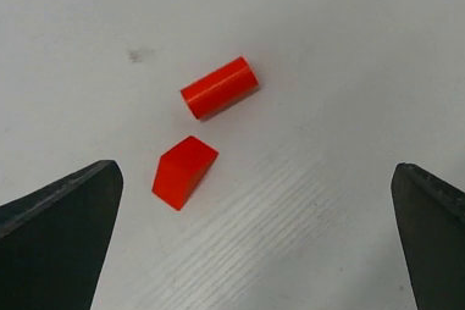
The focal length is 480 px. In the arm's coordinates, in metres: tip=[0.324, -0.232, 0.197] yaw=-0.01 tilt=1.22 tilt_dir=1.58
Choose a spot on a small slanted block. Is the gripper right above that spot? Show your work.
Small slanted block: pixel (184, 162)
Where the gripper would land: (282, 231)
Error right in the image ≈ -0.062 m
Error up in the image ≈ 0.042 m
Image right, in the arm's axes = (cos(yaw), sin(yaw)) = (cos(-0.01), sin(-0.01)) = (1.000, -0.010)
Image up, in the arm's axes = (-sin(yaw), cos(yaw)) = (0.010, 1.000)
Move = error right · image right + error up · image up = -0.062 · (1.000, -0.010) + 0.042 · (0.010, 1.000) = (-0.062, 0.043) m
New position = tip + move = (0.324, -0.232) + (-0.062, 0.043) = (0.262, -0.189) m
Distance to move = √((-0.062)² + 0.043²) = 0.075 m
Lined up (within 0.02 m)? 0.075 ≥ 0.02, so no
